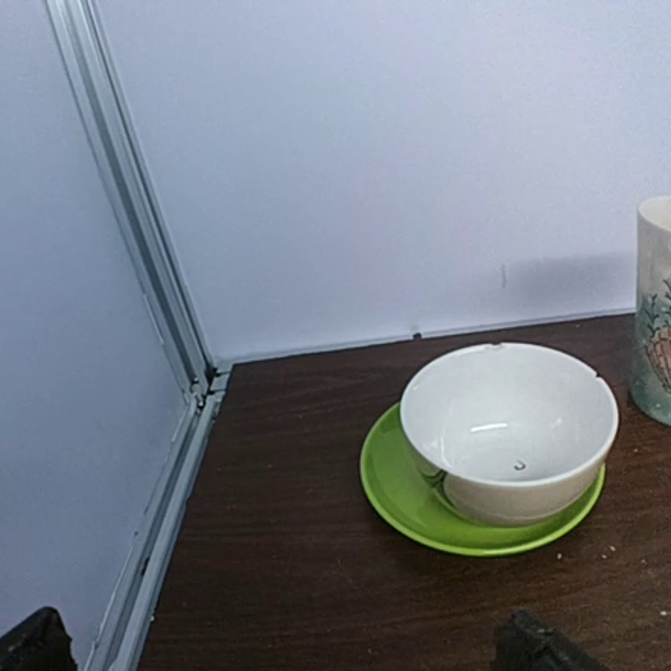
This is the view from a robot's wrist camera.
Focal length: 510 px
Compared with the green saucer at (x=394, y=486), the jaws are further to the left in the image.
With the camera unmoved, the horizontal direction the bowl at (x=510, y=422) must move in to be centred is left.
